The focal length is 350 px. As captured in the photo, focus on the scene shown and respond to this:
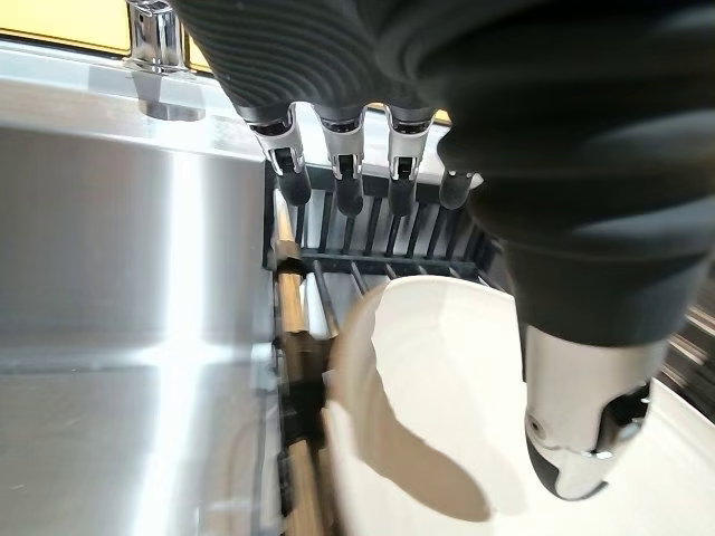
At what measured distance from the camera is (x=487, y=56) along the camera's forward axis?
0.046 metres

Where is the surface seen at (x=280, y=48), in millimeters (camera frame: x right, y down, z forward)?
(-16, -47, 68)

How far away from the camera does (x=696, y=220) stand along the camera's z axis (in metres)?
0.047

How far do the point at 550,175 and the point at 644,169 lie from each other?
0.011 meters

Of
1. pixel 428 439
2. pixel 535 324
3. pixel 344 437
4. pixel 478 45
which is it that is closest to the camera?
pixel 478 45

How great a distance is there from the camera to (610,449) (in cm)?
7.5

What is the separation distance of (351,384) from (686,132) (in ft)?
0.364

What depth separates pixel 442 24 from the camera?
0.151 ft

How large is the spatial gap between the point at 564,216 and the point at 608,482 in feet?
0.539

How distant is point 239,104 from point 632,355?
10.5 centimetres

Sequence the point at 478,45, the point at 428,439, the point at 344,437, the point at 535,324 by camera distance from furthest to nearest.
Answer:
the point at 428,439 > the point at 344,437 > the point at 535,324 > the point at 478,45

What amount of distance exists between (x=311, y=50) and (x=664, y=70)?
57 millimetres

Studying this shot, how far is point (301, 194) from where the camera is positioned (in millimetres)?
174

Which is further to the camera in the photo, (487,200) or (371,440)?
(371,440)

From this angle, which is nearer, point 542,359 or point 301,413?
point 542,359

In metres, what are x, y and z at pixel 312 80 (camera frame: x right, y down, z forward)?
(-0.012, -0.046, 0.078)

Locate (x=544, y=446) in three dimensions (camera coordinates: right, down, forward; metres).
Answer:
(0.043, 0.038, 0.084)

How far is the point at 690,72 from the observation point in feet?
0.127

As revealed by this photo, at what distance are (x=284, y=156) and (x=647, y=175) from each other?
0.134m

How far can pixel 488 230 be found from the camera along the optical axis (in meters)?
0.062

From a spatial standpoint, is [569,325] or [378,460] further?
[378,460]

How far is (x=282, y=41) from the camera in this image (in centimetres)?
6.7

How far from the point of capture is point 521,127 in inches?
1.97
